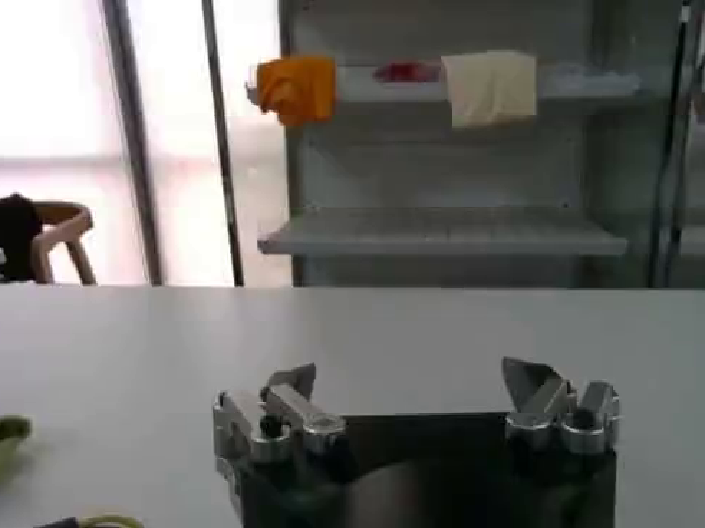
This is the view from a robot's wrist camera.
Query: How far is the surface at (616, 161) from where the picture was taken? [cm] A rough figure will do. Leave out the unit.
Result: 126
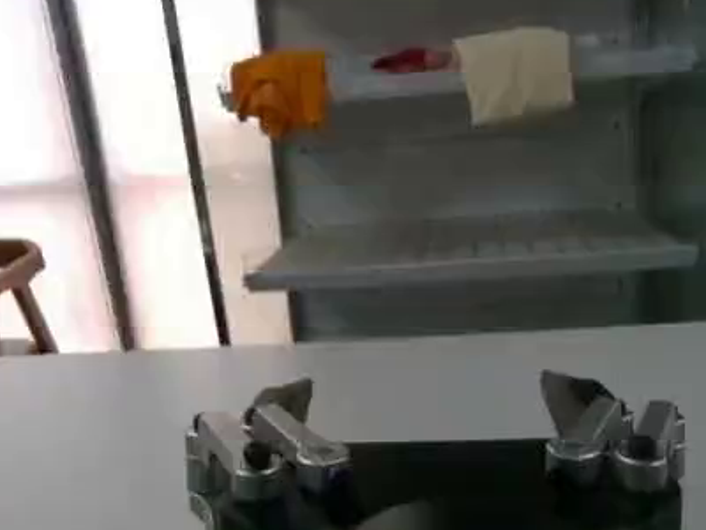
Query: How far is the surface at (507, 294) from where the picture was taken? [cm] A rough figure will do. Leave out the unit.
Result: 147
